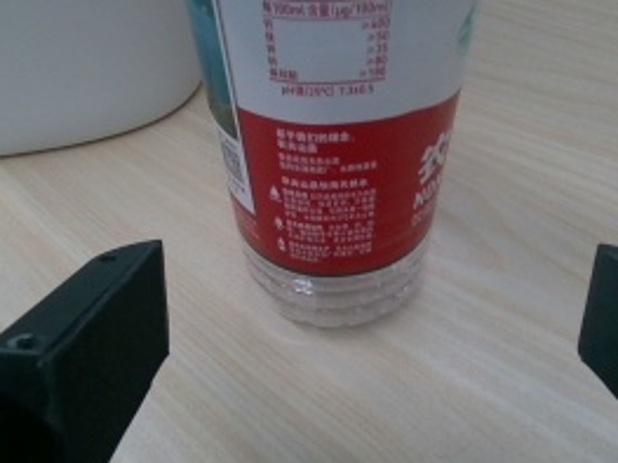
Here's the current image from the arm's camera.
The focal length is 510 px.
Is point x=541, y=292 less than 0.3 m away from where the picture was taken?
yes

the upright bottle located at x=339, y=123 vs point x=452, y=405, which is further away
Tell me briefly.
It's point x=452, y=405.

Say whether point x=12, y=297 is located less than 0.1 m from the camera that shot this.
no

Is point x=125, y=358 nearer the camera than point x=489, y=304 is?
yes

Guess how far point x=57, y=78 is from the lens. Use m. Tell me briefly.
Around 0.217 m.

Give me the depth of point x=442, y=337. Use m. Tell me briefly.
The depth is 0.169 m.

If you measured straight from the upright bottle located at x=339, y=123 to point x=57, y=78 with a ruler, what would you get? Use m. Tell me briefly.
Somewhere around 0.163 m.

